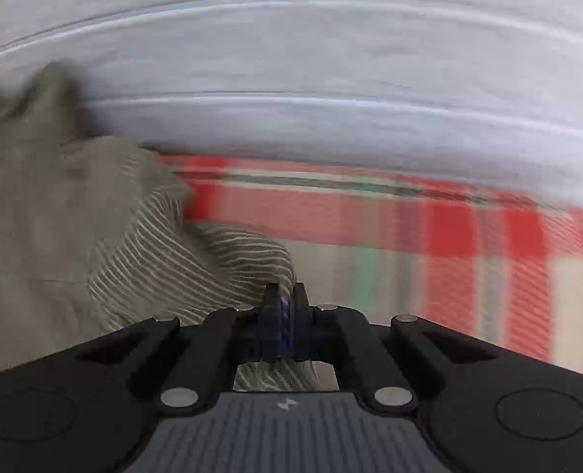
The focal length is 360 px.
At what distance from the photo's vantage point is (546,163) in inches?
8.36

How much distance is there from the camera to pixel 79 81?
221 mm

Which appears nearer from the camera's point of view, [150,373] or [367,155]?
[150,373]

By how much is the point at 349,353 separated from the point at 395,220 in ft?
0.405

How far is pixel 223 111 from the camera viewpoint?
0.228m

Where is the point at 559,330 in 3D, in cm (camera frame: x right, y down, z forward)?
(13.8, 5.1, 14.6)

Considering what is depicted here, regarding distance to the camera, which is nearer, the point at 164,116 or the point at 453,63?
the point at 453,63

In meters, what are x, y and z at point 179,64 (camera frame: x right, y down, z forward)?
(-0.069, -0.105, 0.198)

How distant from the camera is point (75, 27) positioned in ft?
0.575

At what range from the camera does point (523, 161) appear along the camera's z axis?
0.709ft

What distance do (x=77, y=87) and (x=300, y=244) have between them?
20.9cm

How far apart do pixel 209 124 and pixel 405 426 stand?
231mm

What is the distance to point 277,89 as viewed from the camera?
8.14 inches

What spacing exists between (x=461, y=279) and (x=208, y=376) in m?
0.143

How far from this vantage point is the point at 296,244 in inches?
7.36

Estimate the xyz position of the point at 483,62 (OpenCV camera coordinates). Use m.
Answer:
(0.108, -0.095, 0.165)

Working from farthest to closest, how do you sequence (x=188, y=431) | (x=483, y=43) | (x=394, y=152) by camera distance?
(x=394, y=152) > (x=483, y=43) > (x=188, y=431)

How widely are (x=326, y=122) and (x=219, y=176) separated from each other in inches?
2.98

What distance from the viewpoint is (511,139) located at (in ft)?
0.673

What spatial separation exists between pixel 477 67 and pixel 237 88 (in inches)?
5.70

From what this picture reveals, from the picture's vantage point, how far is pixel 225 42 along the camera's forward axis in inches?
7.09

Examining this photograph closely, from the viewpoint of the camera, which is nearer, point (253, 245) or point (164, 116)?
point (253, 245)

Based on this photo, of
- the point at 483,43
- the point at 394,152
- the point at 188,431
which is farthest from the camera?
the point at 394,152
